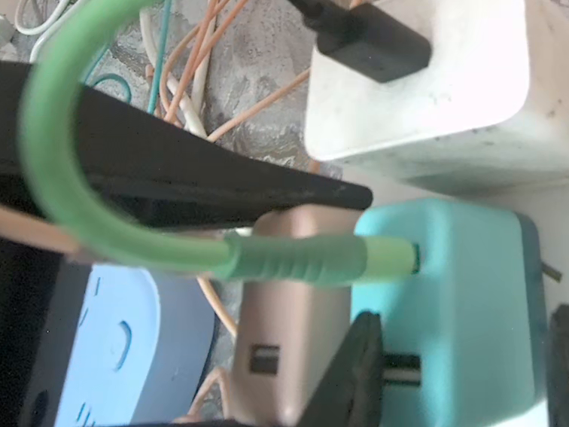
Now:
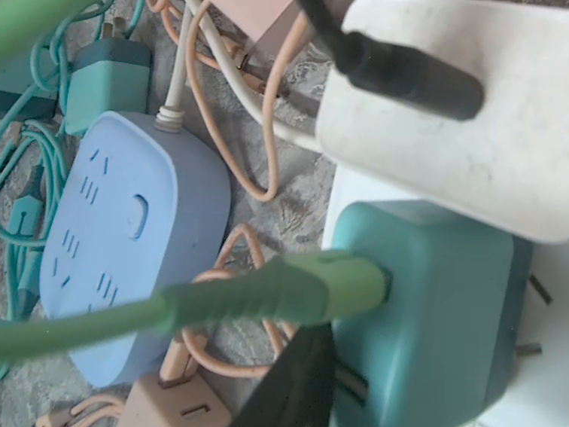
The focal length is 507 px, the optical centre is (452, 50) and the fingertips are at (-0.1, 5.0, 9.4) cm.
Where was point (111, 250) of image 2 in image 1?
[91, 381]
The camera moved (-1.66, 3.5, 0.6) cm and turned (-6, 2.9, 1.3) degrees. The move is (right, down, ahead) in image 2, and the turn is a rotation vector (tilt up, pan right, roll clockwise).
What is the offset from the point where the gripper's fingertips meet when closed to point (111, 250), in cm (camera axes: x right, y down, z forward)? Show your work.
Match in image 1: (91, 381)
Lens distortion: small, but non-square pixels can throw off triangulation
Depth by eye: about 22.6 cm
Right of the camera: about -15.2 cm
Down from the camera: about 8.4 cm
Offset = (right, down, depth) - fingertips = (-15.2, 8.4, 22.6) - (-0.1, 5.0, 9.4) = (-15.1, 3.4, 13.2) cm
Between the fingers? no
